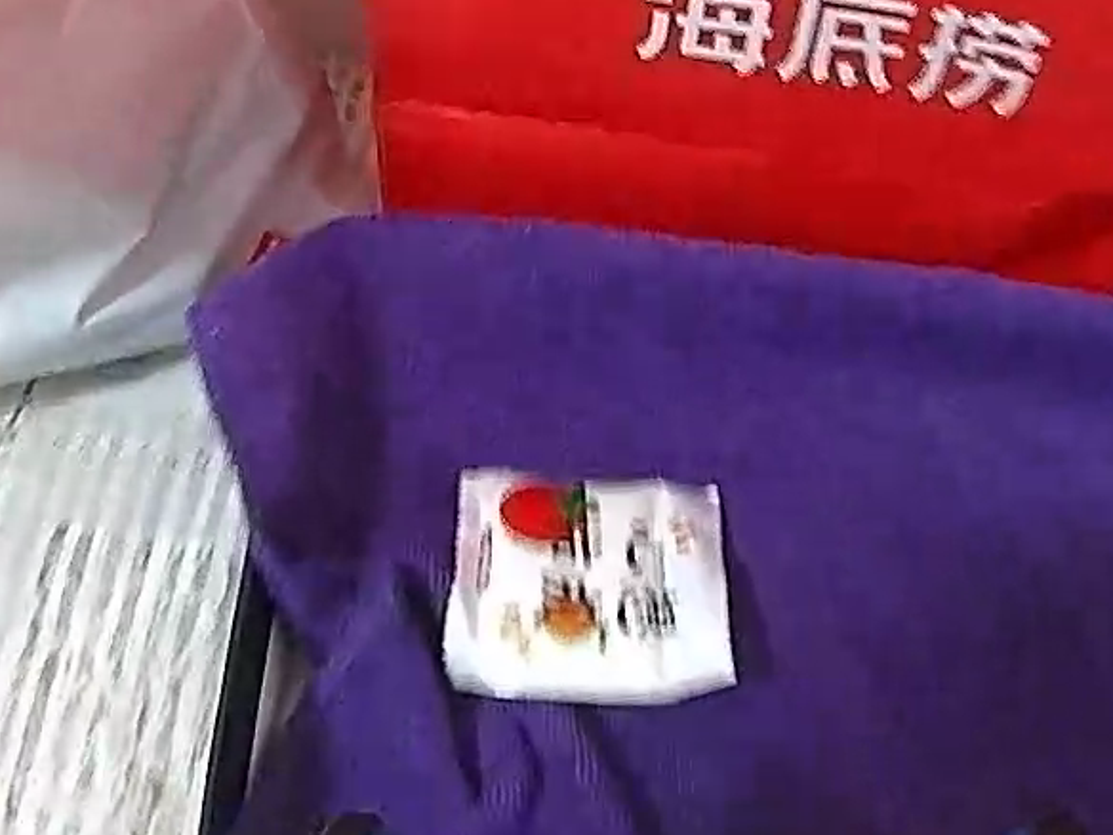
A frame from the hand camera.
[INFO] the small white snack packet near column 582, row 586 breadth: 60 millimetres.
[INFO] 3D dist the small white snack packet near column 582, row 586 to the purple towel near column 1068, row 551: 127 millimetres.
[INFO] the purple towel near column 1068, row 551/the small white snack packet near column 582, row 586 farther from lens: The purple towel.
